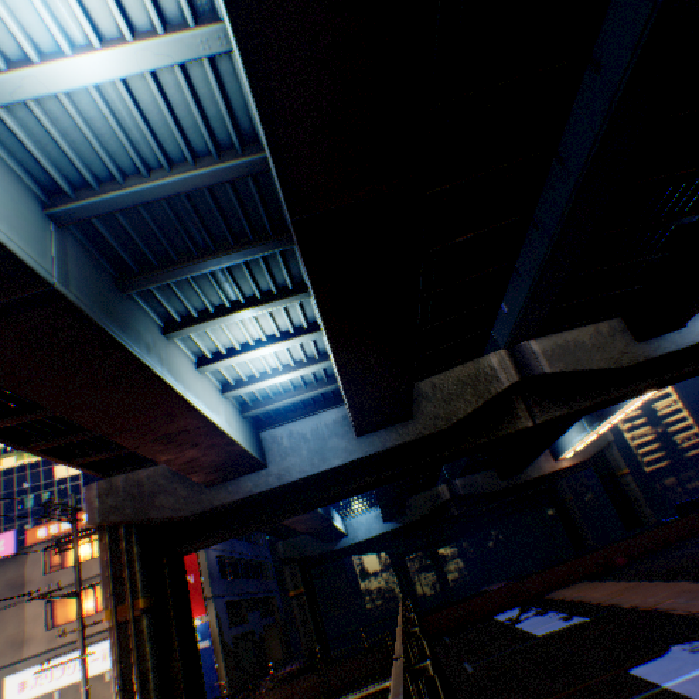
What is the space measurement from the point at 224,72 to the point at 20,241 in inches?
134

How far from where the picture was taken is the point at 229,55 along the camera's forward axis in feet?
20.9

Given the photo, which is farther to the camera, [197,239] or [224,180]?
[197,239]

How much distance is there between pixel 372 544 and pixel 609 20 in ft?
127

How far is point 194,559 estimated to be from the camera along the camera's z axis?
27977mm

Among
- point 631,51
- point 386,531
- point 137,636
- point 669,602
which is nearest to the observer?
point 631,51

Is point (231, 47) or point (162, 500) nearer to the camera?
point (231, 47)

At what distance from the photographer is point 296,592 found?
37.5 meters

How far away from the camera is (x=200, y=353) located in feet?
38.8

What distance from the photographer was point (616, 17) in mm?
9503

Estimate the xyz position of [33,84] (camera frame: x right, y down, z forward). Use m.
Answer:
(-3.57, -2.98, 5.73)

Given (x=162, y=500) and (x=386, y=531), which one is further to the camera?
(x=386, y=531)

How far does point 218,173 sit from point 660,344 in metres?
16.6

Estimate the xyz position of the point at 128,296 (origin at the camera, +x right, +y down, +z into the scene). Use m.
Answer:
(-4.14, -0.95, 9.03)

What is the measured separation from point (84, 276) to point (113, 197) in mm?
1354

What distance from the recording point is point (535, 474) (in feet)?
129

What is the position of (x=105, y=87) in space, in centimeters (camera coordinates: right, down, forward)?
(-306, -328, 630)

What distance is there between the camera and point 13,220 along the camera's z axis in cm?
624

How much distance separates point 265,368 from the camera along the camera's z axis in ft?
44.1

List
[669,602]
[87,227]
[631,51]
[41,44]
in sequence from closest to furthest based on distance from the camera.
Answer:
[41,44]
[87,227]
[631,51]
[669,602]

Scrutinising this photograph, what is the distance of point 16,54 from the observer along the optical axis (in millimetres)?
5799

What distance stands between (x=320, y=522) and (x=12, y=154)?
2666cm

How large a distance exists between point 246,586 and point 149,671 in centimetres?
2145
